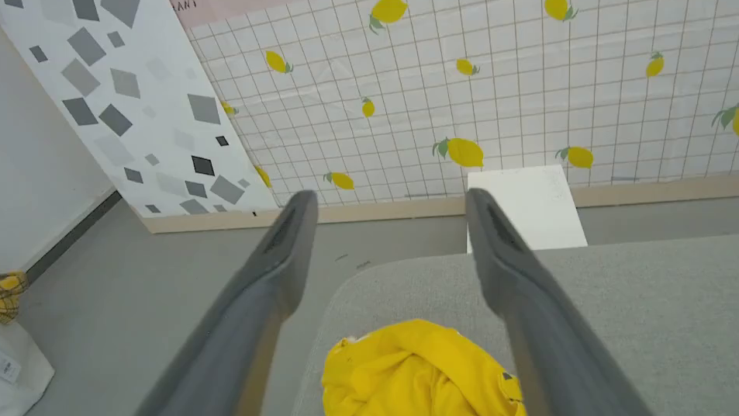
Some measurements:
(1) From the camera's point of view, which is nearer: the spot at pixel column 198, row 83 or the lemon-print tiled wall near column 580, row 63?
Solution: The lemon-print tiled wall near column 580, row 63.
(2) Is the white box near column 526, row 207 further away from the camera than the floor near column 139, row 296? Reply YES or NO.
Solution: NO
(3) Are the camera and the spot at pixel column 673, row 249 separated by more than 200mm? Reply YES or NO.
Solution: YES
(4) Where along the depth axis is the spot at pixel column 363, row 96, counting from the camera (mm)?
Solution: 845mm.
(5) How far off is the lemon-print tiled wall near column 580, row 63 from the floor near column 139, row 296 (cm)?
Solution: Around 128.8cm.
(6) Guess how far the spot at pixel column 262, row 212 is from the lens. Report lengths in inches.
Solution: That's 45.9in.
